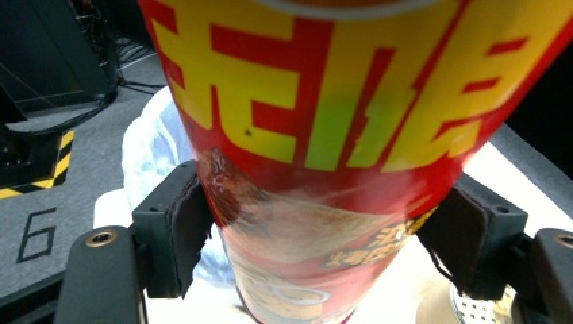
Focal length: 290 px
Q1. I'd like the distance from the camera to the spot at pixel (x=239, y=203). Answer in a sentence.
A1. Along the camera's viewing axis, the spot at pixel (x=239, y=203) is 6.1 cm out.

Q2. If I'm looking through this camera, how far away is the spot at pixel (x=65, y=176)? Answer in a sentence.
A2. The spot at pixel (x=65, y=176) has a depth from the camera of 127.9 cm.

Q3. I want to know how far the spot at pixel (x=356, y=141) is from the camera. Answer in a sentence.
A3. From the lens, the spot at pixel (x=356, y=141) is about 4.4 cm away.

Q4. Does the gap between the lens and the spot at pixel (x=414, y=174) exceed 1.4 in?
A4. yes

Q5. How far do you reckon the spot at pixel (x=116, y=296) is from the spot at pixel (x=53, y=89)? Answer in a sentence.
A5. The distance of the spot at pixel (x=116, y=296) from the spot at pixel (x=53, y=89) is about 184.1 cm.

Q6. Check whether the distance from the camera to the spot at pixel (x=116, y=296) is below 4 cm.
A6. no

